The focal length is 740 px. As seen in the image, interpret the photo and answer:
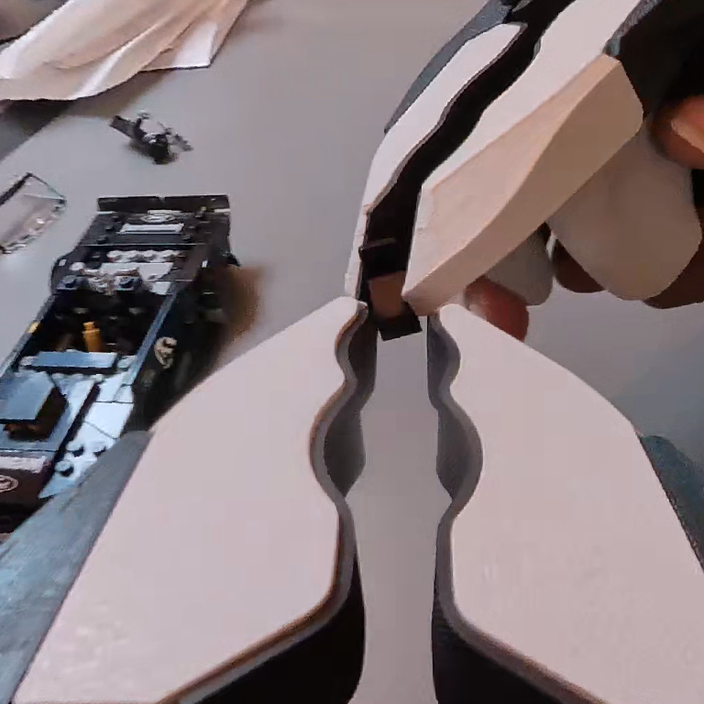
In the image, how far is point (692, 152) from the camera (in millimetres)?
141

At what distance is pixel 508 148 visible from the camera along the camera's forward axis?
0.426 feet

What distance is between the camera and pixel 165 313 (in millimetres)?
291

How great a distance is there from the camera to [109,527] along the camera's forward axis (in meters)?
0.082

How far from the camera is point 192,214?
1.124 ft
